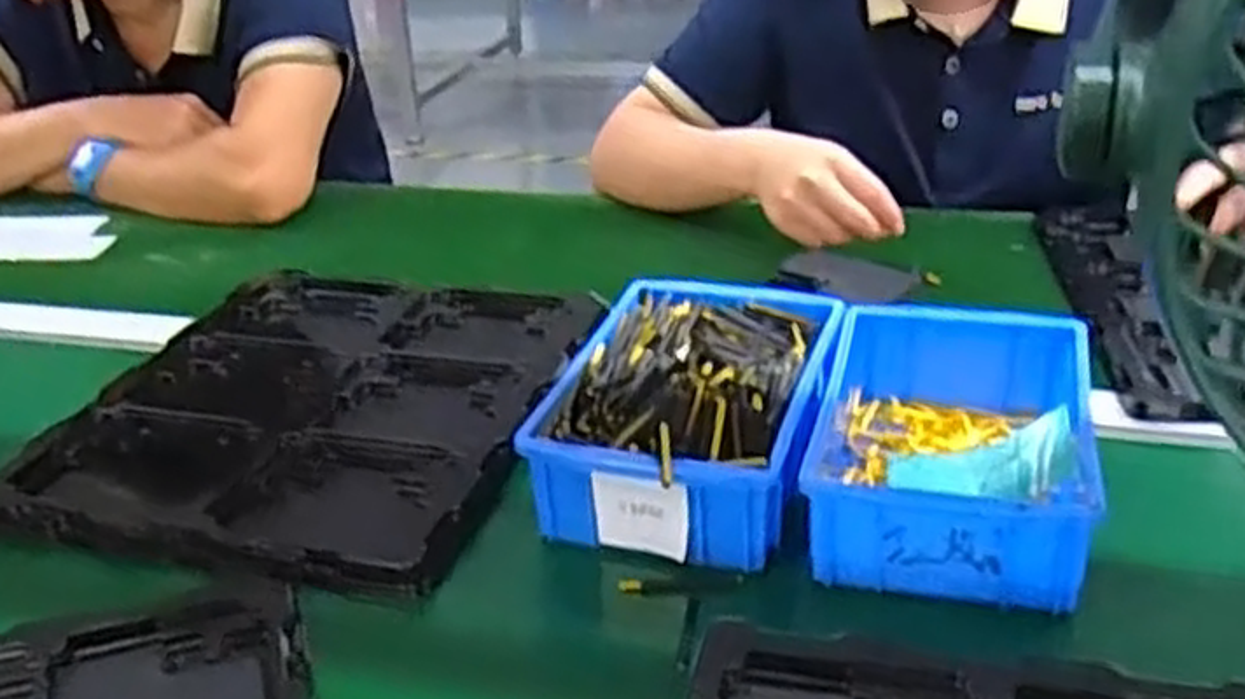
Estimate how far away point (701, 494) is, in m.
0.653
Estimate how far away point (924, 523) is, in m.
0.624
